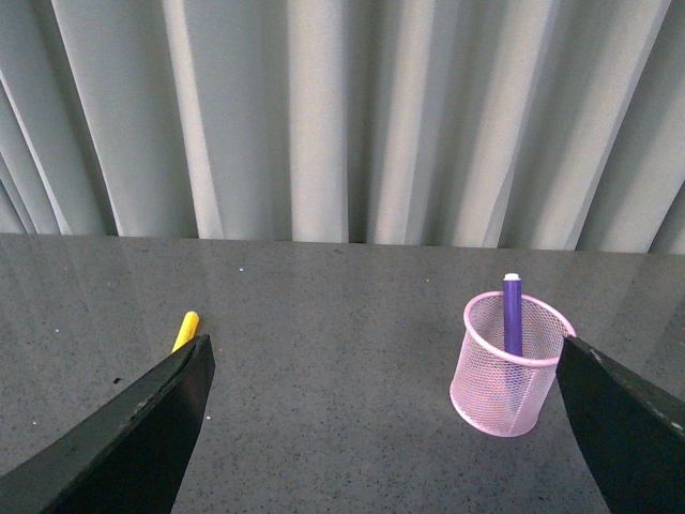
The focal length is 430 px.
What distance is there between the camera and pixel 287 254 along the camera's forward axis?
0.628m

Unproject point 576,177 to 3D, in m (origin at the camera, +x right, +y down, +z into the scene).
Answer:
(0.333, -0.122, 0.603)

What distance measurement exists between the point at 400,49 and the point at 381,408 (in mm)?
415

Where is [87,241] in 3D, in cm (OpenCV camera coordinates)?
(-38.3, -3.3, 63.6)

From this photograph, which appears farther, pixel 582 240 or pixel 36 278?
pixel 582 240

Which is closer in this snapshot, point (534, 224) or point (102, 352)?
point (102, 352)

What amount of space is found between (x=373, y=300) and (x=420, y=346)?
0.314 feet

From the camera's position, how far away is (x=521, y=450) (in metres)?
0.361

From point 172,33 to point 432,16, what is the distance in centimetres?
30.2

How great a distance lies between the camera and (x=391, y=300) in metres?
0.539

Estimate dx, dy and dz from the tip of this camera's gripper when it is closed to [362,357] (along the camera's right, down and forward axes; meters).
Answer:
(0.012, 0.077, 0.349)

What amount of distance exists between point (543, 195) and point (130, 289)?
601mm

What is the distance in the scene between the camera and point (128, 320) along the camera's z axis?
485 mm

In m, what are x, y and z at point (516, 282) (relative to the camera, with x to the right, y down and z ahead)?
(0.150, 0.016, 0.368)

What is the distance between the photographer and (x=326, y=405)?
39.4cm

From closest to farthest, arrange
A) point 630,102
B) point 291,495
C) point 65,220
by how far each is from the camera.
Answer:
1. point 291,495
2. point 630,102
3. point 65,220

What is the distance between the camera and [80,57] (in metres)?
0.493

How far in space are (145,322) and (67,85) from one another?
339 millimetres

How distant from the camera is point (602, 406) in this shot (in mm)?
84

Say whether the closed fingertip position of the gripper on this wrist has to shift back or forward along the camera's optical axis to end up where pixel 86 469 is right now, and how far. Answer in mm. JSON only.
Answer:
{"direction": "back", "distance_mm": 42}

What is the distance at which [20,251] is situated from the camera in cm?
60.7

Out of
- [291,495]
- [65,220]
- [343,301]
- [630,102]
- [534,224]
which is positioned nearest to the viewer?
[291,495]

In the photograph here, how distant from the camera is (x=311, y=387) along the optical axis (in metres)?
0.412

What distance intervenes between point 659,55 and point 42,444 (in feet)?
2.601

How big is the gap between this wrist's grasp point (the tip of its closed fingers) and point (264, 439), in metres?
0.298

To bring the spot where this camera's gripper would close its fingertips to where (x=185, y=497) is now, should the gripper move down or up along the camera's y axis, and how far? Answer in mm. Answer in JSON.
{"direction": "down", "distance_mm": 153}

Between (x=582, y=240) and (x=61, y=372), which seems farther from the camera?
(x=582, y=240)
